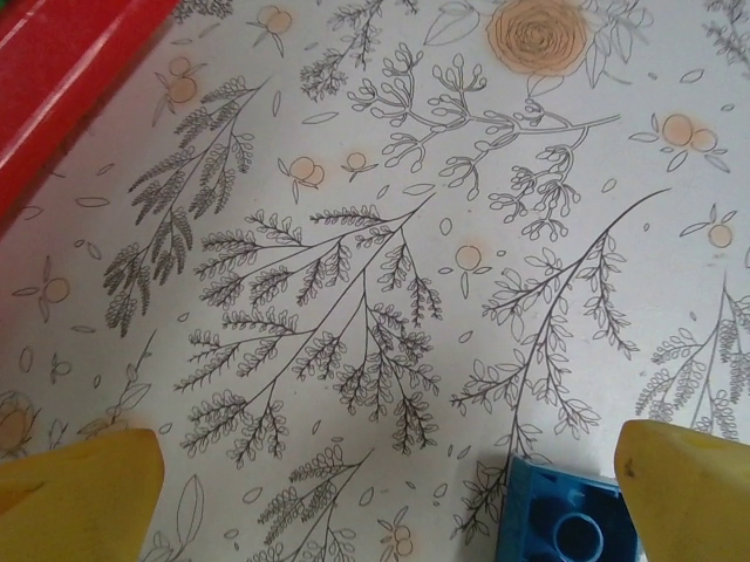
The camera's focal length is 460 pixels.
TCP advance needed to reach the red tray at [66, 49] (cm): 9.0
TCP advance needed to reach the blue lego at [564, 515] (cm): 1.4
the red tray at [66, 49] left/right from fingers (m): 0.101 to the left
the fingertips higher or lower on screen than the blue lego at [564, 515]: higher
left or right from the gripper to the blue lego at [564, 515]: right
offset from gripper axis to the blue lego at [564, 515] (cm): 4.9 to the right and 3.9 down
